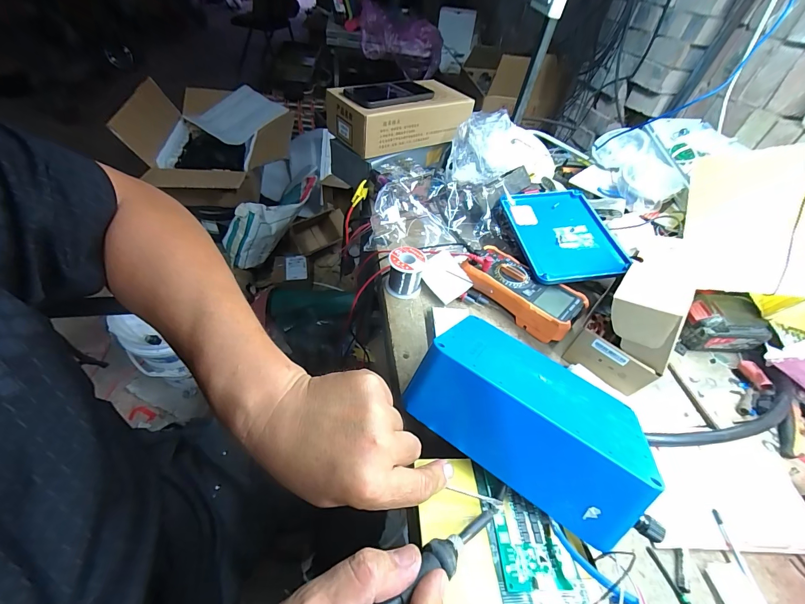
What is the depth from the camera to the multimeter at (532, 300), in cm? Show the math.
Edge pixels: (461, 264), (573, 323)
Real size across the line of sight ~ 18.5 cm
Size in pixels = sqrt((573 - 461)**2 + (323 - 264)**2) = 127 px
Focal length ~ 350 px
Distance from the camera = focal length * real size / size in pixels = 350 * 18.5 / 127 = 51.0 cm
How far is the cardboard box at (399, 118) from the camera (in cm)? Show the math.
Edge pixels: (326, 121), (473, 109)
Real size across the line of sight ~ 28.9 cm
Size in pixels = sqrt((473 - 326)**2 + (121 - 109)**2) = 147 px
Distance from the camera = focal length * real size / size in pixels = 350 * 28.9 / 147 = 68.8 cm
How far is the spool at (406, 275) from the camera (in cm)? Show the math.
Edge pixels: (405, 246), (405, 299)
Real size across the line of sight ~ 7.7 cm
Size in pixels = 299 - 246 = 53 px
Distance from the camera = focal length * real size / size in pixels = 350 * 7.7 / 53 = 50.8 cm
